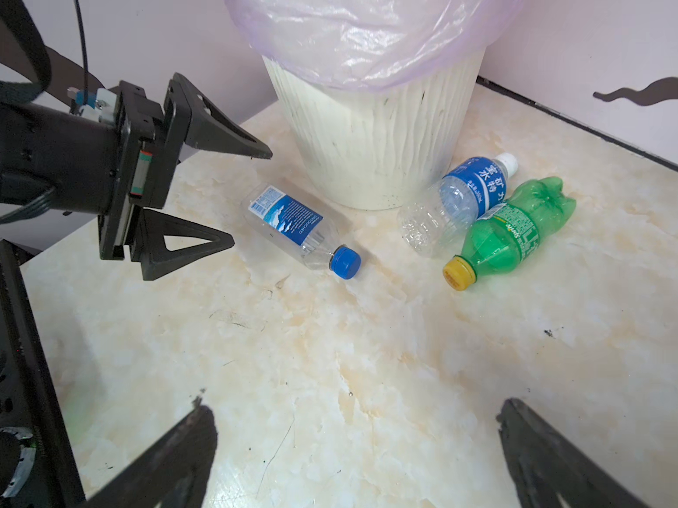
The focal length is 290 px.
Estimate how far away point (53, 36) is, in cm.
36.1
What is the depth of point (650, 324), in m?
0.293
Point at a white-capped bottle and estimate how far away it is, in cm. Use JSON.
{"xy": [462, 195], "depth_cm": 31.7}
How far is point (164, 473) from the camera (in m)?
0.071
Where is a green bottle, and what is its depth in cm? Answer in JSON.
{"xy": [513, 228], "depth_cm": 29.2}
